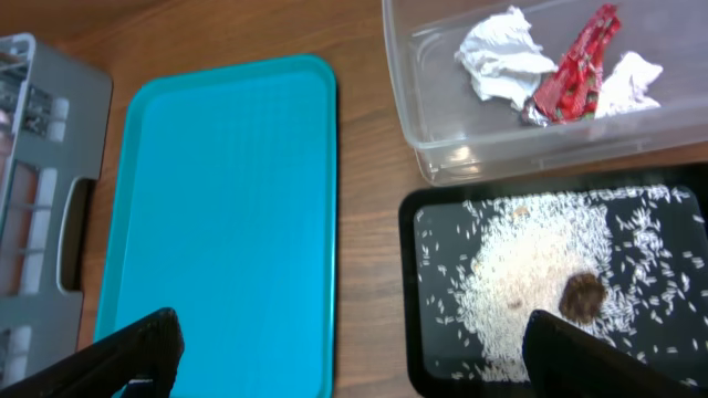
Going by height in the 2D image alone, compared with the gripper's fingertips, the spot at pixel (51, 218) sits higher.
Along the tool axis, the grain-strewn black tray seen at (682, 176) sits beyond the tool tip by 22.2 centimeters.
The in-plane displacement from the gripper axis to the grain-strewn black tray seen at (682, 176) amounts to 28.9 centimeters to the right and 4.1 centimeters down.
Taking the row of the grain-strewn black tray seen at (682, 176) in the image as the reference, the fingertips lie below it.
